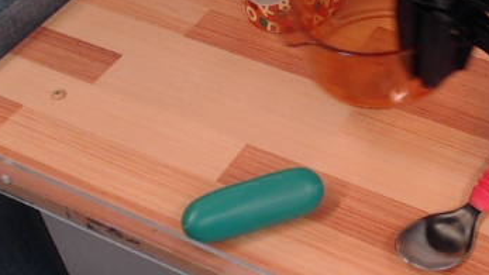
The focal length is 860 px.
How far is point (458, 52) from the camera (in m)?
0.411
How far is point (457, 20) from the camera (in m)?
0.373
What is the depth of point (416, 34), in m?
0.406
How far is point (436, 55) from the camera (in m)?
0.394
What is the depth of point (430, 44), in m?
0.392
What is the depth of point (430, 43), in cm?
39.2
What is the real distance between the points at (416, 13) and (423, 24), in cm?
1.3
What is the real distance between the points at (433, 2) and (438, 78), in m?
0.037
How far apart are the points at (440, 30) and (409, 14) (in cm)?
1.9
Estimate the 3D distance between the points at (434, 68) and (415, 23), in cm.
2.3
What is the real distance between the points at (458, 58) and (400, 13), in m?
0.039
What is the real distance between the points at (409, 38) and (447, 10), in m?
0.033
